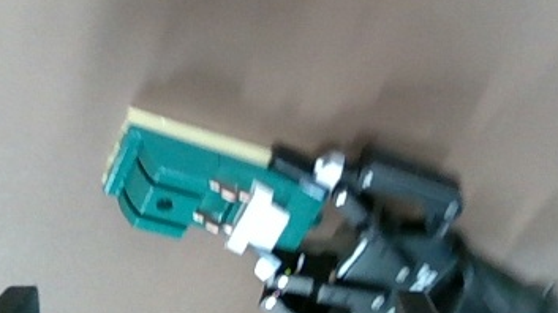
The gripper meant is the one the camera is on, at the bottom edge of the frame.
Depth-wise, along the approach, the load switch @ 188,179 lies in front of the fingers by 5.8 in.
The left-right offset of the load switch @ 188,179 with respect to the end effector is 1.0 in to the left.
